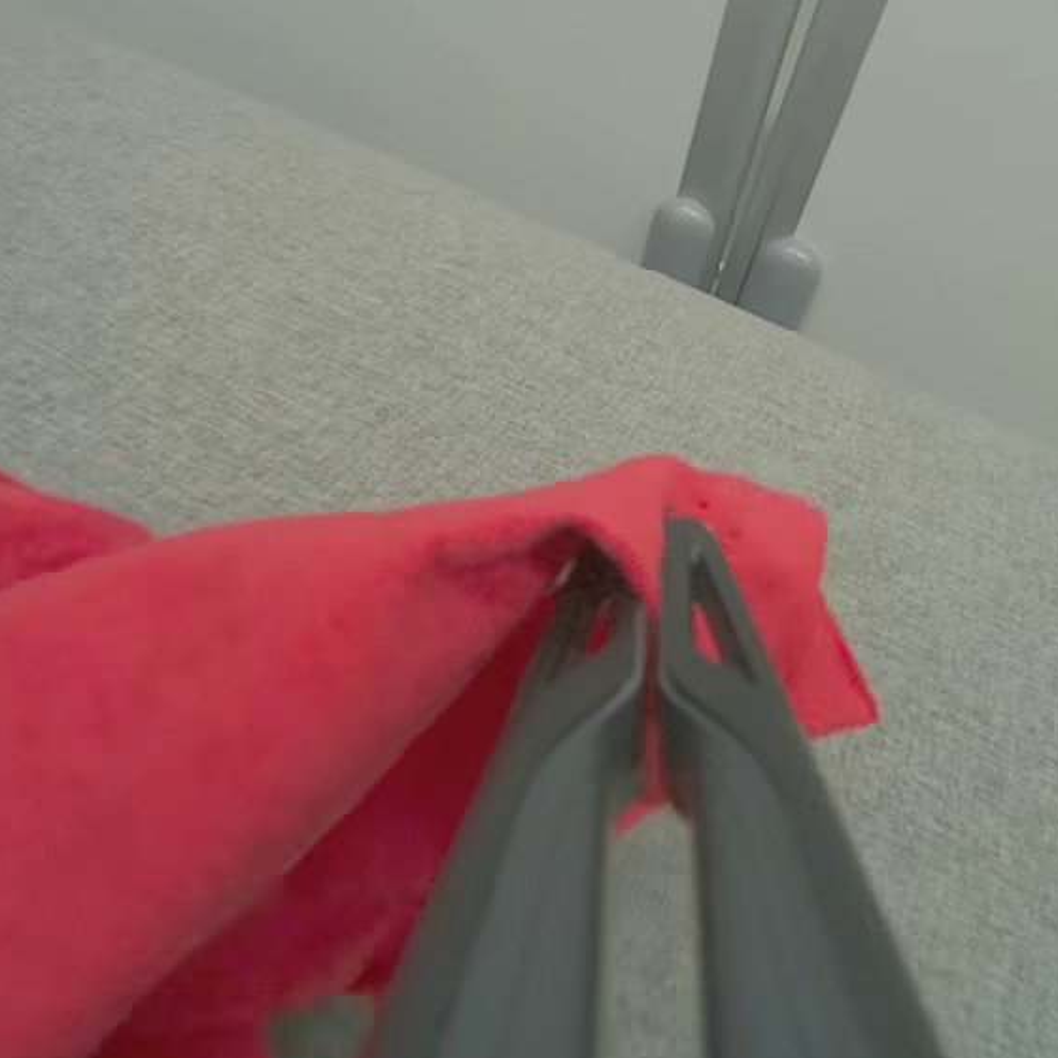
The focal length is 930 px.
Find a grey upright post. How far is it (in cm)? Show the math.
Pixel: (769, 34)
Endpoints: (724, 9), (866, 53)
Size in pixels = √((866 − 724)² + (53 − 9)²) = 149 px
Real size ≈ 7.8 cm
Depth = focal length × real size ÷ size in pixels = 930 × 7.8 ÷ 149 = 48.7 cm
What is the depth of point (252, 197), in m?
0.267
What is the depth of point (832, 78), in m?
0.488
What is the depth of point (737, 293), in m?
0.590
